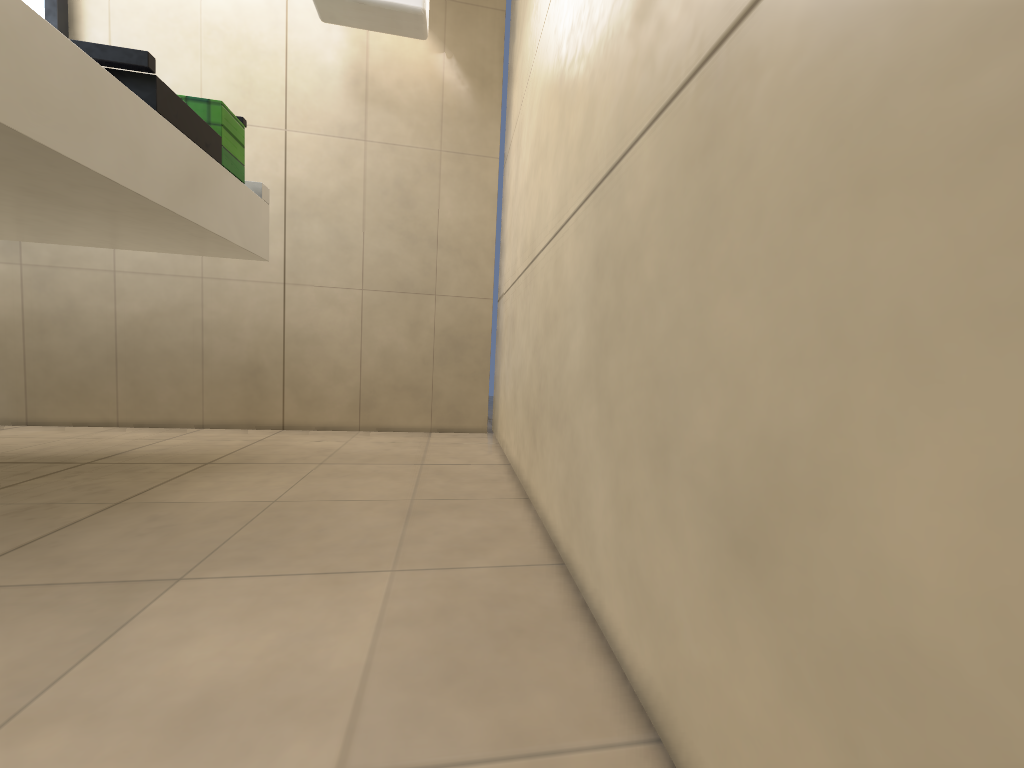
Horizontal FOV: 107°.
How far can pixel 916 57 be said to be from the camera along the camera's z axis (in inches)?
6.78

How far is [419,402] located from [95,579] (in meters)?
1.156

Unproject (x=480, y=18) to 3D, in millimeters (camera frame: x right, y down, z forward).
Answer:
(-131, -1526, 1592)

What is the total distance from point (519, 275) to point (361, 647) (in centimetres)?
101.8

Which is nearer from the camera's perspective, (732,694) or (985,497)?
(985,497)

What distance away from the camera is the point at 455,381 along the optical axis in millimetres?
1685

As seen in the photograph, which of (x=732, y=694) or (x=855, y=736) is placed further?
(x=732, y=694)

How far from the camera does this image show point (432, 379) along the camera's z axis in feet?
5.476

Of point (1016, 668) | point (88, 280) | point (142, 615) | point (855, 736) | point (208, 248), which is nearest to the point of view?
point (1016, 668)

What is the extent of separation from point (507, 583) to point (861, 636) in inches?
18.53

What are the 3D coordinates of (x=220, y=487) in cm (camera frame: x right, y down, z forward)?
(-70.1, 24.9, 91.7)

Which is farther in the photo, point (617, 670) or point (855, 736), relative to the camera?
point (617, 670)

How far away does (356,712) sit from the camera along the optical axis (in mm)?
363

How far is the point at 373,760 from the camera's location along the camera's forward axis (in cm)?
32.1

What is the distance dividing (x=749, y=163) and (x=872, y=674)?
306 millimetres

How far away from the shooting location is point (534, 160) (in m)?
1.032

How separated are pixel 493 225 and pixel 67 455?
1606mm

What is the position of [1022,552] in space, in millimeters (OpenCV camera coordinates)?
(181, 60, 135)

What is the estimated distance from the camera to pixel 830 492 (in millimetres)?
204

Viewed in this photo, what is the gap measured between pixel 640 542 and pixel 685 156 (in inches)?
14.81

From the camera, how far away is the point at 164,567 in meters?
0.581

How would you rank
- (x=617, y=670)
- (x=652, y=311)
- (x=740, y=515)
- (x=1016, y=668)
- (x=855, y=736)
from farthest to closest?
(x=617, y=670) → (x=652, y=311) → (x=740, y=515) → (x=855, y=736) → (x=1016, y=668)

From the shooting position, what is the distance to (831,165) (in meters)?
0.210
